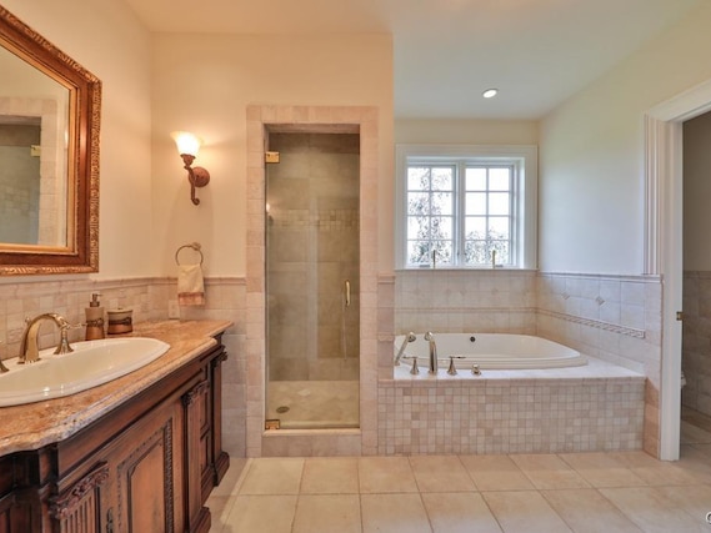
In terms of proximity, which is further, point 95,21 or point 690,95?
point 690,95

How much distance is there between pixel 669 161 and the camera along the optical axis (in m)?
1.99

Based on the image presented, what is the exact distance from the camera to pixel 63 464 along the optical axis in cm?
73

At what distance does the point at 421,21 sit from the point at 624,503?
2880 millimetres

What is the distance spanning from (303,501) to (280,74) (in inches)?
98.4

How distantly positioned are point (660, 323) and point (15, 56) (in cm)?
350

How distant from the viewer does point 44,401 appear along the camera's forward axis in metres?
0.82

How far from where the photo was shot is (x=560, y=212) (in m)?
2.93

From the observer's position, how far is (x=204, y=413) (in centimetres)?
167

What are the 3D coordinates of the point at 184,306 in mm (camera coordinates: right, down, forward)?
(-1079, 250, 1965)

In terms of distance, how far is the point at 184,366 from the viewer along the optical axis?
4.34 feet

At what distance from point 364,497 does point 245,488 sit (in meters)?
0.66

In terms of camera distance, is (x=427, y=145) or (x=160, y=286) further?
(x=427, y=145)

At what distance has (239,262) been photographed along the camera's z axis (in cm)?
202

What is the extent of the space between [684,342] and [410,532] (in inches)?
112

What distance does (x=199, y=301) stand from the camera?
1905 mm

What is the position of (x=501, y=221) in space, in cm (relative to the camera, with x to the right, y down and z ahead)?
(153, -48, 334)

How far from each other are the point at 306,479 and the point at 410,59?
2.81 meters

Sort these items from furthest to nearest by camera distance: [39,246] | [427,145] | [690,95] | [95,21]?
1. [427,145]
2. [690,95]
3. [95,21]
4. [39,246]

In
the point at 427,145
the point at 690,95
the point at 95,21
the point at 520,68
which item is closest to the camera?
the point at 95,21

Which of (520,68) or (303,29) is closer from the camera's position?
(303,29)

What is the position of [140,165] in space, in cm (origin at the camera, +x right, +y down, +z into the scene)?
(-131, -62, 189)

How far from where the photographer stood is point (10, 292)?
3.77 feet
